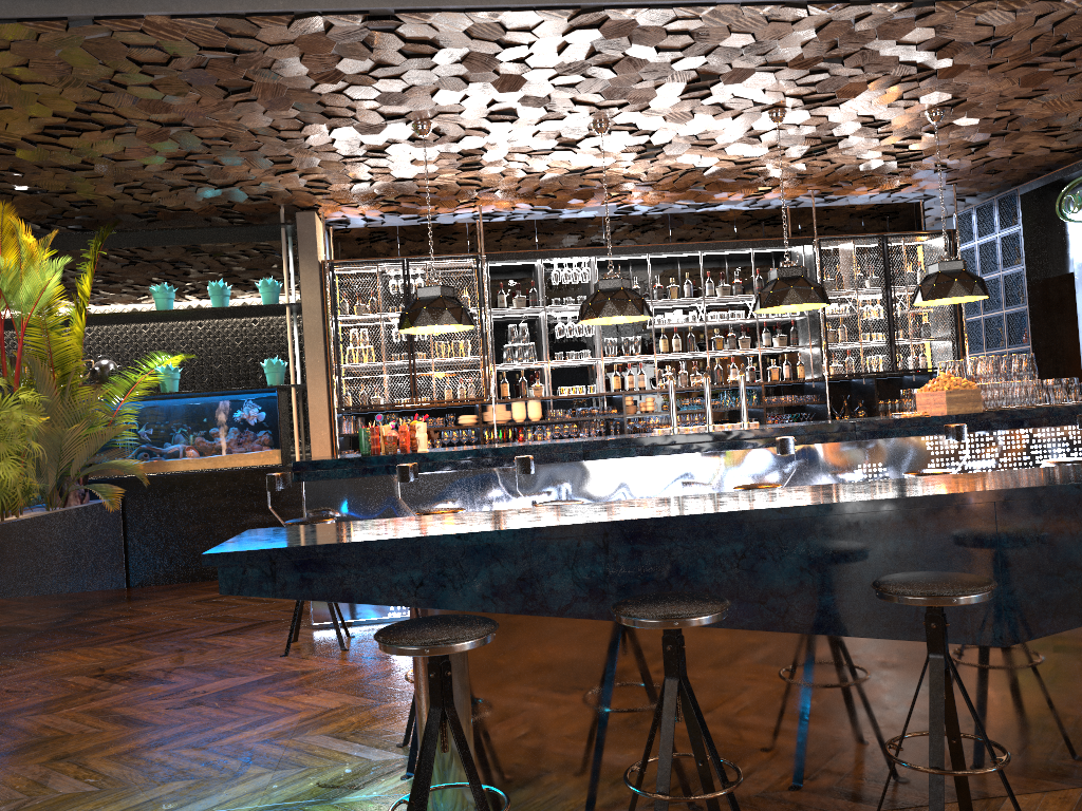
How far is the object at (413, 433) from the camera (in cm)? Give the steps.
Endpoints: (415, 415), (416, 452)
Actual span: about 27.0 cm
Span in the image = sqrt((416 - 415)^2 + (452 - 415)^2) = 37 px
Focal length: about 940 px
Distance = focal length * actual span / span in the image = 940 * 27.0 / 37 = 685.9 cm
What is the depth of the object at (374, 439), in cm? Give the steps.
Endpoints: (373, 423), (375, 455)
Actual span: about 23.0 cm
Span in the image = sqrt((375 - 373)^2 + (455 - 423)^2) = 32 px
Distance = focal length * actual span / span in the image = 940 * 23.0 / 32 = 675.6 cm
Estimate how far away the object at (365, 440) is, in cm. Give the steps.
Endpoints: (364, 425), (365, 456)
Actual span: about 21.6 cm
Span in the image = sqrt((365 - 364)^2 + (456 - 425)^2) = 31 px
Distance = focal length * actual span / span in the image = 940 * 21.6 / 31 = 655.0 cm
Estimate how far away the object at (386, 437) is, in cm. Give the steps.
Endpoints: (383, 415), (386, 454)
Actual span: about 29.2 cm
Span in the image = sqrt((386 - 383)^2 + (454 - 415)^2) = 39 px
Distance = focal length * actual span / span in the image = 940 * 29.2 / 39 = 703.8 cm
